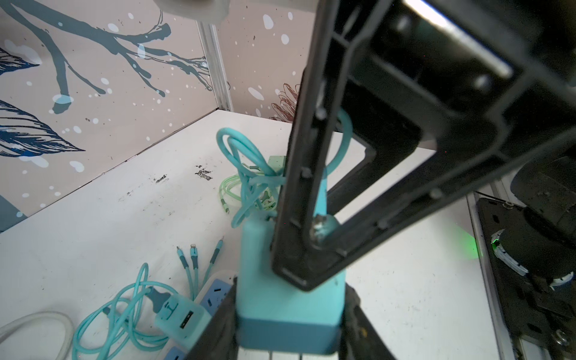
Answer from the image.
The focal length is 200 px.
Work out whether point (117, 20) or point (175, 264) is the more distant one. point (117, 20)
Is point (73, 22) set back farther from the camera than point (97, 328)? yes
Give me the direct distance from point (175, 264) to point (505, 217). 494 mm
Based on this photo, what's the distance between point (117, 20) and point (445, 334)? 781 mm
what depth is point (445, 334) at 213 mm
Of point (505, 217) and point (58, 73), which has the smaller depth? point (505, 217)
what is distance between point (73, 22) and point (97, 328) 528 mm
